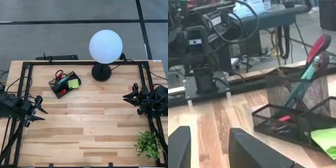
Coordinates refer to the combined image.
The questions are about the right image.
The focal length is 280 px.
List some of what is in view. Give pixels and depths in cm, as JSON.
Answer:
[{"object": "red-handled scissors", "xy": [319, 45], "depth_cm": 52.3}]

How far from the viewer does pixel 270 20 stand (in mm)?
1244

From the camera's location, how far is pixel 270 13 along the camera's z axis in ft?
4.064

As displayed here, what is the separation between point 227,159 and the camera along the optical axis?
48.2 cm

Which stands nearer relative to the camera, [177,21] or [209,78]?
[177,21]

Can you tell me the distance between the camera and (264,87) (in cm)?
79.1

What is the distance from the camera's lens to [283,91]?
1.839 feet

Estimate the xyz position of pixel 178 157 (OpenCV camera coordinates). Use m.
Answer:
(-0.020, 0.020, 0.075)

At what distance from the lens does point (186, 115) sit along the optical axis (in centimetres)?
68.1

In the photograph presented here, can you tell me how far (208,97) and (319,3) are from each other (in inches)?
176.85

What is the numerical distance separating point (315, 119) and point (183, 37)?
0.294 meters

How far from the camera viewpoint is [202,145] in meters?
0.539

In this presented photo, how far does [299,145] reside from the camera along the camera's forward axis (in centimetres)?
50.2

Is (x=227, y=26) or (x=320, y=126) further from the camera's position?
(x=227, y=26)

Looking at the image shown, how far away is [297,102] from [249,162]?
0.469 m

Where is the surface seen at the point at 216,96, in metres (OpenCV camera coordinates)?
(-0.097, 0.032, 0.759)

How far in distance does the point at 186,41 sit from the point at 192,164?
24.8 cm
